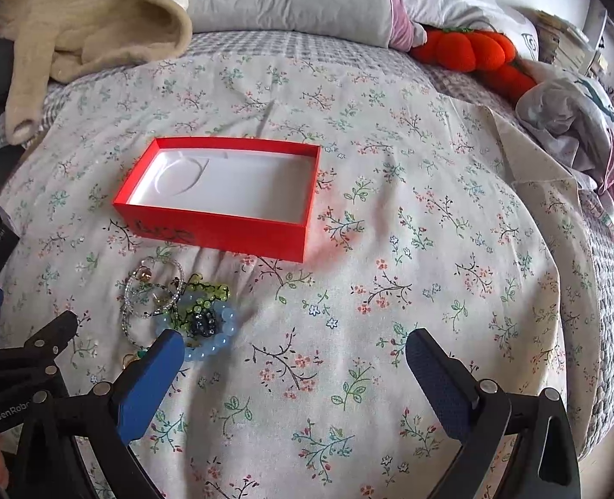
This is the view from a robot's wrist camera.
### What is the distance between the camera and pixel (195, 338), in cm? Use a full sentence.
Relative to the camera, pixel (195, 338) sits at a depth of 19.3 cm.

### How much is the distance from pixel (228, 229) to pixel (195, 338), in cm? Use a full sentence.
Going straight from pixel (228, 229) to pixel (195, 338) covers 9.4 cm.

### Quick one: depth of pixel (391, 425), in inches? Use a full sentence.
Pixel (391, 425) sits 6.5 in from the camera.

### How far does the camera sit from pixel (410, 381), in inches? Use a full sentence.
Pixel (410, 381) is at a depth of 7.3 in.

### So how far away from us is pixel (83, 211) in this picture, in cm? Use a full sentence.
Along the camera's viewing axis, pixel (83, 211) is 23.8 cm out.

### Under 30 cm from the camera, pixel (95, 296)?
yes

